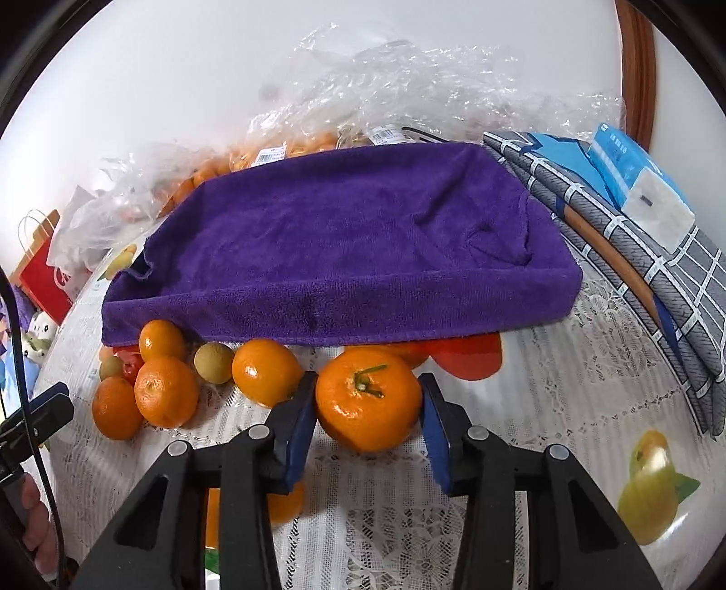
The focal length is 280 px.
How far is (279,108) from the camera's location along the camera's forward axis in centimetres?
33.0

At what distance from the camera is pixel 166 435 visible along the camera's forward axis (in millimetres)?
118

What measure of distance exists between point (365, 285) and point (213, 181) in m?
0.274

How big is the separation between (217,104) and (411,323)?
0.489 meters

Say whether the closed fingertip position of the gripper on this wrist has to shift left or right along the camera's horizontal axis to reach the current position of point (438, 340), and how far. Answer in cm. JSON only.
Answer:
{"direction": "right", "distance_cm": 3.5}

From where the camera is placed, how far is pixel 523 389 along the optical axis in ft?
0.383

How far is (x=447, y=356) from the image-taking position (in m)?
0.135

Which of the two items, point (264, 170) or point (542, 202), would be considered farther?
point (264, 170)

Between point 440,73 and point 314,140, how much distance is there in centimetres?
20.6

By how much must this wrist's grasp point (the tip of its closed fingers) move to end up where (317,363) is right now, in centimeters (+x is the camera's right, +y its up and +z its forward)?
(-2.8, 0.8, 1.3)

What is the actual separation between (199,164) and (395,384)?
0.435 m

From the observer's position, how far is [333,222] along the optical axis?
22.0 cm

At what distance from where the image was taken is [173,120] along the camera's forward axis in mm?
331

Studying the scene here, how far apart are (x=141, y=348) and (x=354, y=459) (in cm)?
14.4

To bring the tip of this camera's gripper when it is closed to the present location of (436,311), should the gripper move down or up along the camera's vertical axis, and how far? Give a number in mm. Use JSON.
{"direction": "up", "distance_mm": 35}

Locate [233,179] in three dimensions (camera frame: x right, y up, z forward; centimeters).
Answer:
(-15.5, 14.8, 27.0)

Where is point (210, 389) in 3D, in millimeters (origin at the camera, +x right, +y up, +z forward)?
(-91, -46, 138)

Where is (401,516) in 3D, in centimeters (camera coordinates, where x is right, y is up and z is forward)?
(1.3, -8.3, 8.9)

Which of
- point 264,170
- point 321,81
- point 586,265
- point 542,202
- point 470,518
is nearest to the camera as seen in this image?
point 470,518

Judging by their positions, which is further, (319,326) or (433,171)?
(433,171)

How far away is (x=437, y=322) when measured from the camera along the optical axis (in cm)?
13.2

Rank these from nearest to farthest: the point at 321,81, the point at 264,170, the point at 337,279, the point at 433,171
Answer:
the point at 337,279
the point at 433,171
the point at 264,170
the point at 321,81

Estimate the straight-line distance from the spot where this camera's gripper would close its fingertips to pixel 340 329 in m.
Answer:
0.031

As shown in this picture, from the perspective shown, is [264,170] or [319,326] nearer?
[319,326]

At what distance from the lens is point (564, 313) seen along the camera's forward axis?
0.128m

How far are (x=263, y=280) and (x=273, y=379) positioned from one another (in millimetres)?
92

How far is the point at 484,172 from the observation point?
0.707ft
